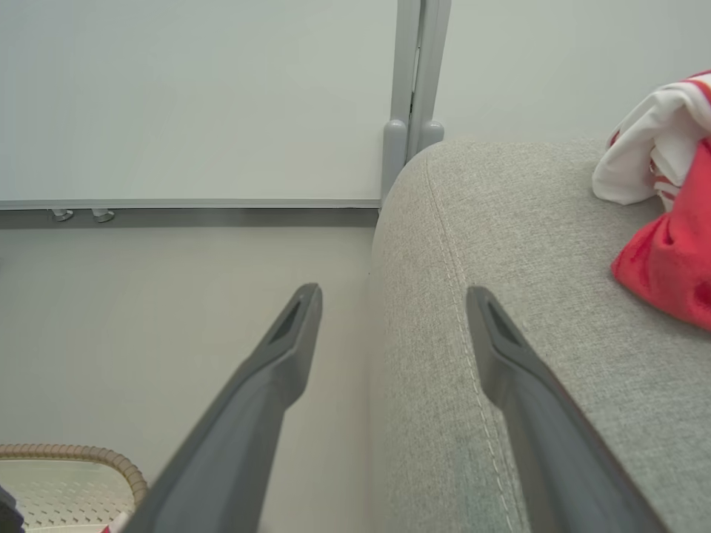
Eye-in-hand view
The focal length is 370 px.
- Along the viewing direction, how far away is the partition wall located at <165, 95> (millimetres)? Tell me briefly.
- Somewhere near 575 millimeters.
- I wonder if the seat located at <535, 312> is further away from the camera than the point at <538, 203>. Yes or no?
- no
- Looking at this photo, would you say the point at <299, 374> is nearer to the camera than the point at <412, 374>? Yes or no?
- yes
